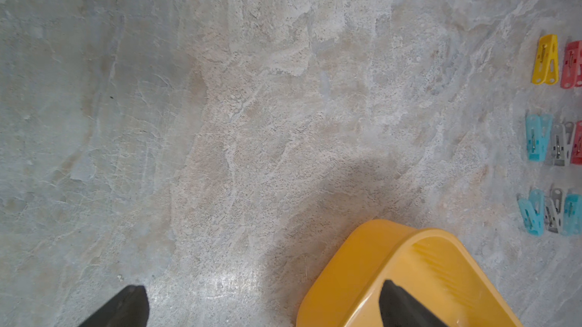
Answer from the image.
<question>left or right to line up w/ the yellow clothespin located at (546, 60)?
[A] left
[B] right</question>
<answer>B</answer>
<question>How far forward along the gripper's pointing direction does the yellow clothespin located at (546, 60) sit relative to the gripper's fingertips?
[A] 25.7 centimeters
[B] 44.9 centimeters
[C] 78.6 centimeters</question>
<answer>A</answer>
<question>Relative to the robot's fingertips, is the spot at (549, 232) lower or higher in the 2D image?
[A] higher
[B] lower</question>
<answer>A</answer>
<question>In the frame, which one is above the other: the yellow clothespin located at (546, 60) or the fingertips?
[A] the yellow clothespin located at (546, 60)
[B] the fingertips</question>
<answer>A</answer>
